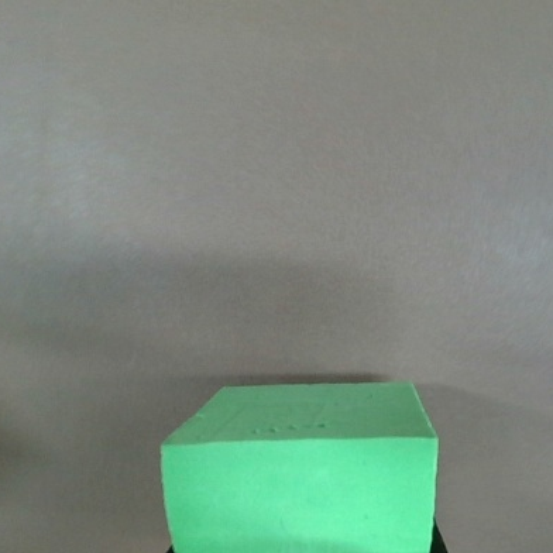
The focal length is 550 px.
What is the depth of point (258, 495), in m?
0.117
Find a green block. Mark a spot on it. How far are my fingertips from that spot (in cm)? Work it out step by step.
Where the fingertips would meet: pixel (311, 539), depth ≈ 16.4 cm
Green block: pixel (298, 487), depth ≈ 11.7 cm
Ahead = object depth − fingertip depth = 11.7 − 16.4 = -4.7 cm
Right of the fingertips ≈ 0.0 cm
Down from the fingertips ≈ -2.8 cm
Straight-line distance = √(ahead² + right² + down²) = √((-4.7)² + 0.0² + (-2.8)²) = 5.5 cm
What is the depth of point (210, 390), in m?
0.198
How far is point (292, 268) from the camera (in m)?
0.192
